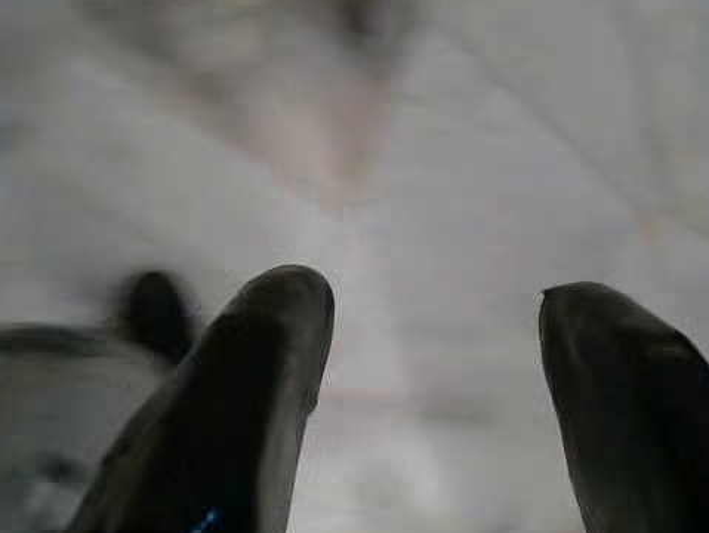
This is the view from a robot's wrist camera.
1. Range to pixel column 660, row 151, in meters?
0.839 meters.
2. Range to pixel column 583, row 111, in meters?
0.829 meters.
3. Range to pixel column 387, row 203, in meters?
0.734 meters.
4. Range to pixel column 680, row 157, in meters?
0.843 meters.
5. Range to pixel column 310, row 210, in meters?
0.707 meters.
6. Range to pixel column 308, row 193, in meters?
0.706 meters.
